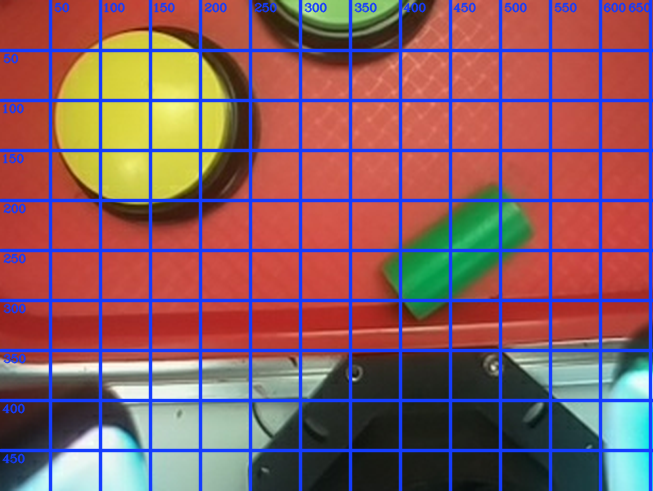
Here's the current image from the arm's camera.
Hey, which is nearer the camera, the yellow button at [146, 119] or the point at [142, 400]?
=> the yellow button at [146, 119]
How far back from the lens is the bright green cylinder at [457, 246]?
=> roughly 0.253 metres
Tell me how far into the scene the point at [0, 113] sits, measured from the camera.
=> roughly 0.288 metres
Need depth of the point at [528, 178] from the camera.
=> roughly 0.274 metres
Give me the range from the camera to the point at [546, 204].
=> roughly 0.274 metres
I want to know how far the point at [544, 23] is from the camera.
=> roughly 0.272 metres
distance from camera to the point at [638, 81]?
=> roughly 0.270 metres
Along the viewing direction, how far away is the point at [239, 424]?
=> roughly 0.288 metres
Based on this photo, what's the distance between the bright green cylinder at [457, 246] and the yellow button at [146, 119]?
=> roughly 0.133 metres
